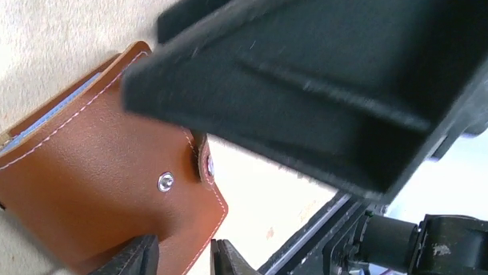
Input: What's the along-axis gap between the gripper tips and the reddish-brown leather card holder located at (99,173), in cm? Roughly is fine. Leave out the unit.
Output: 1
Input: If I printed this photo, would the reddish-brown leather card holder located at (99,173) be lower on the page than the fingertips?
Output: no
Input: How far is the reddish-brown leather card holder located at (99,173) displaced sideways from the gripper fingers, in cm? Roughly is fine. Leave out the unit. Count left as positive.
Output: +3
